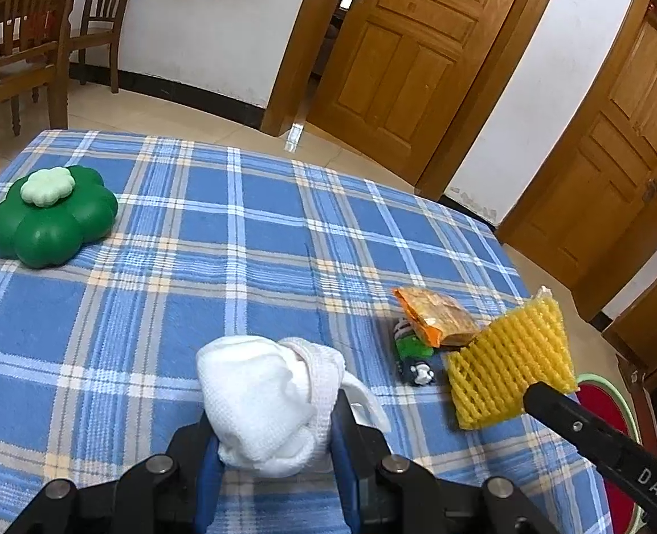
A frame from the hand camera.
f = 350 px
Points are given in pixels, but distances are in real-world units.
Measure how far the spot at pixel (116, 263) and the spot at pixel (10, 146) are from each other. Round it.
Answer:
1.63 metres
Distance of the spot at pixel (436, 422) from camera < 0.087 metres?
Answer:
nope
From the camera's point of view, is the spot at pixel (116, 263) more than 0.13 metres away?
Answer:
yep
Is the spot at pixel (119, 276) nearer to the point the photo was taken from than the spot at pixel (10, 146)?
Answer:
yep
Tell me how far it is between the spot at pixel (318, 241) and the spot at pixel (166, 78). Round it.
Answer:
1.95 metres
